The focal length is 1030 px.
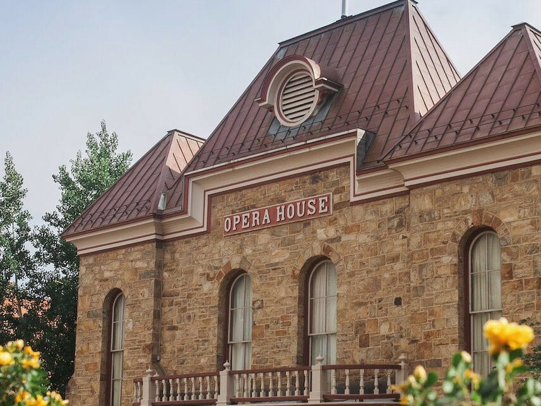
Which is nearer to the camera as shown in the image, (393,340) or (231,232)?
(393,340)

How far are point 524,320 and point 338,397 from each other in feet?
11.3

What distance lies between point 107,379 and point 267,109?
7.07m

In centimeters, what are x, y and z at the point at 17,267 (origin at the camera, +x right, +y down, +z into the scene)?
(-766, 196, 3197)

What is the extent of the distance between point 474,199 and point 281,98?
6.16 m

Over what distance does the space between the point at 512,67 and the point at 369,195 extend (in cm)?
341

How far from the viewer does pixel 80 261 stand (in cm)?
2499

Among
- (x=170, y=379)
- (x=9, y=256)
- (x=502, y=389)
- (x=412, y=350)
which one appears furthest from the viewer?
(x=9, y=256)

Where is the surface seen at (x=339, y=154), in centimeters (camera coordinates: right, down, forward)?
(130, -91, 1934)

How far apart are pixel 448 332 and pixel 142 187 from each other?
10.1 metres

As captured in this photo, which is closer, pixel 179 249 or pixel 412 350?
pixel 412 350

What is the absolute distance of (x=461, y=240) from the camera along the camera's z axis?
664 inches

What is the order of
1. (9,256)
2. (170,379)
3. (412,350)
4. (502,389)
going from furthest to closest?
(9,256)
(170,379)
(412,350)
(502,389)

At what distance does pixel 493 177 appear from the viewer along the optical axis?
654 inches

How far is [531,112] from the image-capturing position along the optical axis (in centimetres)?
1635

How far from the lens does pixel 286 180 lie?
2043 cm

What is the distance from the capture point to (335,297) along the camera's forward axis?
19.3 metres

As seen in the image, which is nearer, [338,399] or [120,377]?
[338,399]

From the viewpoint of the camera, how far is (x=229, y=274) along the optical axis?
21.3 m

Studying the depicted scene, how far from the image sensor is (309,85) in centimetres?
2128

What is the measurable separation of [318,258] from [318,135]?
2.43m

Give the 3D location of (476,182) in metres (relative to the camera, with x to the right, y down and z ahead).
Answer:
(3.38, -0.33, 16.84)

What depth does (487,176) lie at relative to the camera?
1671cm
